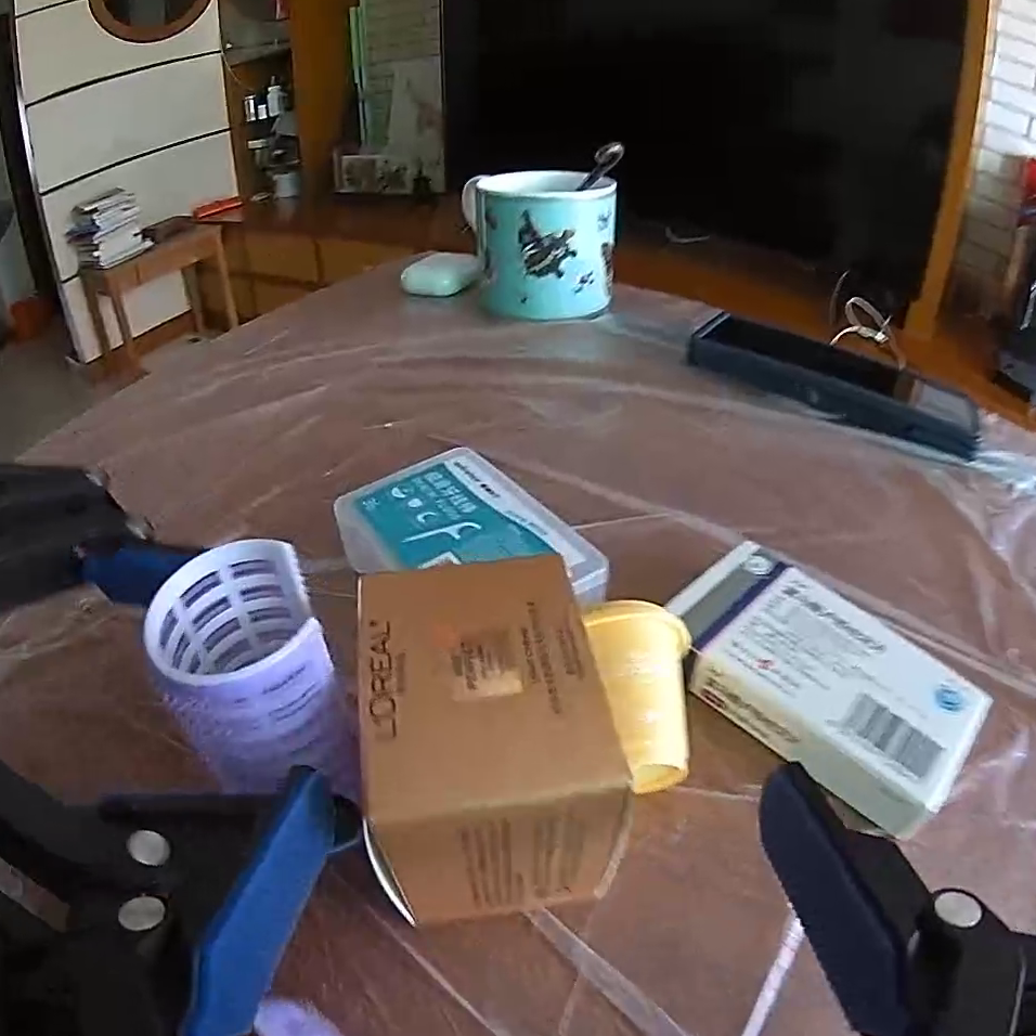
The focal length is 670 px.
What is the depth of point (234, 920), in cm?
7.3
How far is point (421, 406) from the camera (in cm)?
29.7
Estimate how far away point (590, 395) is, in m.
0.304
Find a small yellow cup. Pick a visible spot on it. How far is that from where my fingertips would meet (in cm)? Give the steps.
Where the fingertips would meet: at (554, 793), depth: about 12.9 cm
Small yellow cup: at (637, 681), depth: about 15.6 cm
Forward = object depth - fingertip depth = 15.6 - 12.9 = 2.7 cm
Right of the fingertips: about 2.0 cm
Down from the fingertips: about -2.0 cm
Total distance = sqrt(forward^2 + right^2 + down^2) = sqrt(2.7^2 + 2.0^2 + (-2.0)^2) = 3.9 cm
